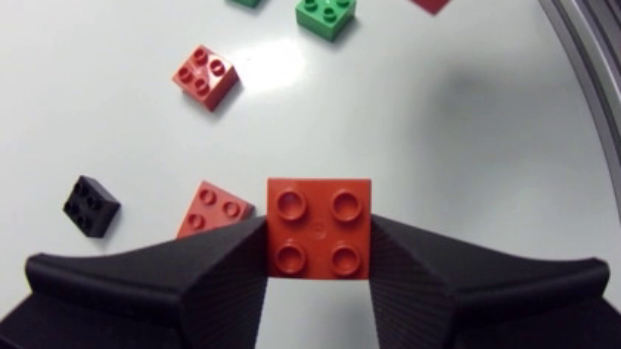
What's the camera's distance to pixel (x=120, y=209)?
a. 21 cm b. 40 cm
=> a. 21 cm
What's the camera's distance to pixel (x=497, y=69)?
a. 22 cm b. 41 cm
=> a. 22 cm
13 cm: is pixel (x=148, y=243) farther than that from the camera?
a. Yes b. No
=> a. Yes
I need to know which of pixel (x=345, y=84) and pixel (x=188, y=251) is farther from the camera.
a. pixel (x=345, y=84) b. pixel (x=188, y=251)
=> a. pixel (x=345, y=84)
How much distance separates the camera from pixel (x=455, y=209)?
a. 20 cm b. 11 cm
=> a. 20 cm
Need depth of pixel (x=399, y=11) from the camera.
a. 23 cm b. 10 cm
=> a. 23 cm
